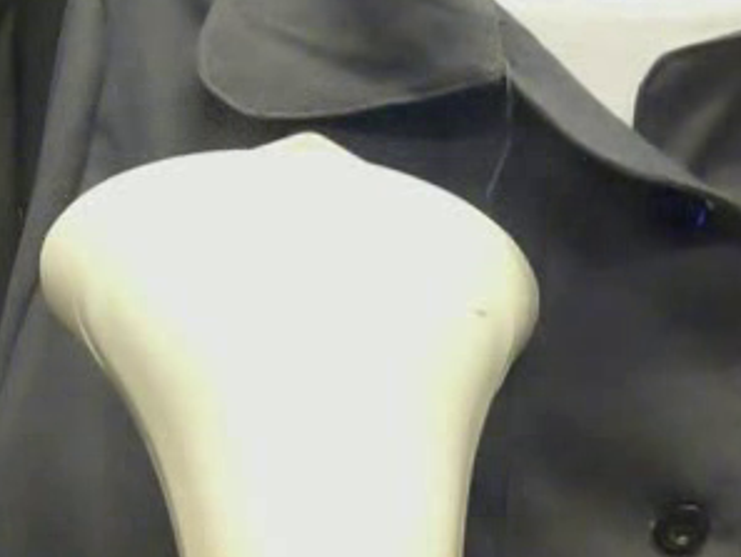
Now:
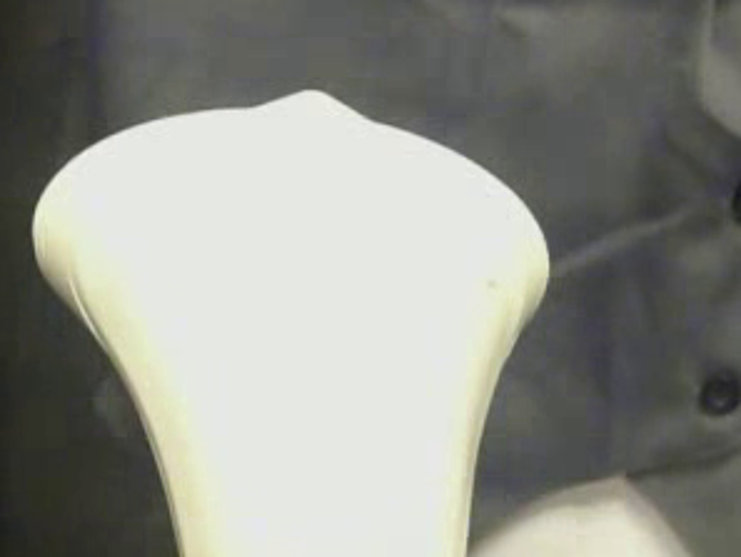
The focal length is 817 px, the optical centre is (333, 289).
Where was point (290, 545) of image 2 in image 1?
moved
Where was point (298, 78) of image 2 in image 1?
out of view
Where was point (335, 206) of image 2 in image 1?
moved
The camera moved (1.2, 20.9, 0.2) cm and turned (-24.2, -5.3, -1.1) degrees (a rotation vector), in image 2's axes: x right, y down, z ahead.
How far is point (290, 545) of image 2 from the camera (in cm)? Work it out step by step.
In image 1: it moved, so can't triangulate
Estimated depth ~ 11.3 cm
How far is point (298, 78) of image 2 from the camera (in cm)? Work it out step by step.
In image 1: out of view, so can't triangulate
Estimated depth ~ 27.2 cm
